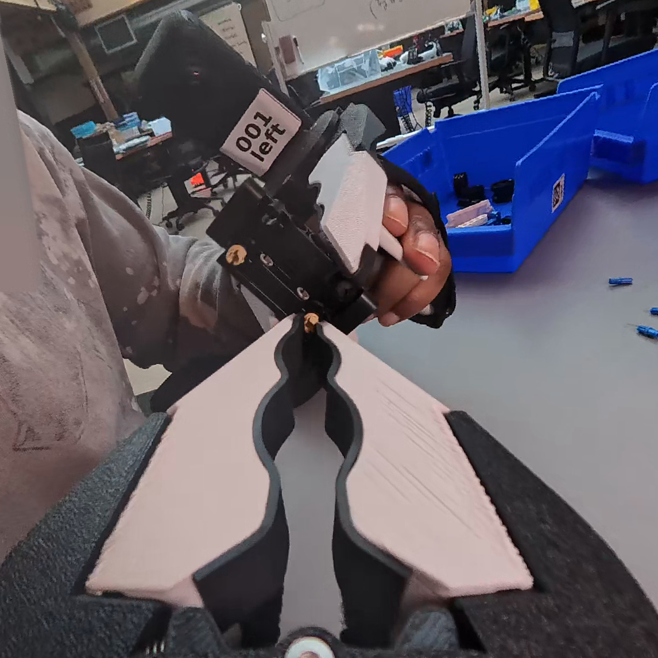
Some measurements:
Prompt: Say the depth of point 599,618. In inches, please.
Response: Maybe 2.3 in.

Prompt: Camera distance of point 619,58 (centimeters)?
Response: 305.2 cm or so.

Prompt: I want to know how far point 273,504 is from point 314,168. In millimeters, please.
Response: Just about 190 mm.

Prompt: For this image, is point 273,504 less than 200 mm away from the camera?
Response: Yes

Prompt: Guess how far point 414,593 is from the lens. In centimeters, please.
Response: Depth: 6.3 cm.

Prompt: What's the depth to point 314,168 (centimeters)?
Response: Point 314,168 sits about 23.2 cm away.

